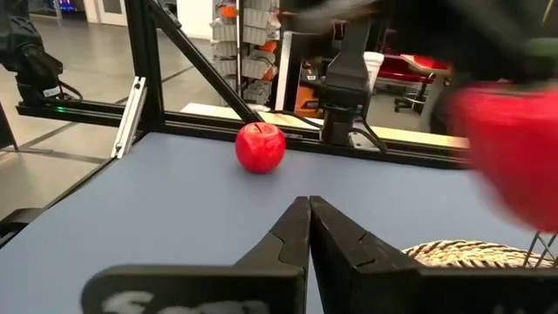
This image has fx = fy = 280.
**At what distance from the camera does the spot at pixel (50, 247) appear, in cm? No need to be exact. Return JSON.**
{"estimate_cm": 29}

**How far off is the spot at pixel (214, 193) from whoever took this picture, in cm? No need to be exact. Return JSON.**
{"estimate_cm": 40}

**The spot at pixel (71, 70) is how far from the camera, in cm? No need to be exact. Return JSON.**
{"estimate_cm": 328}

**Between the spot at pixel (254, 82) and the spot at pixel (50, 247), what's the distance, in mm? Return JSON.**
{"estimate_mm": 2525}

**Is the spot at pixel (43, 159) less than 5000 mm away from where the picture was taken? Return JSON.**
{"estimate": true}

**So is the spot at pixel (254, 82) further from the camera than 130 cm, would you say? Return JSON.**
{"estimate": true}

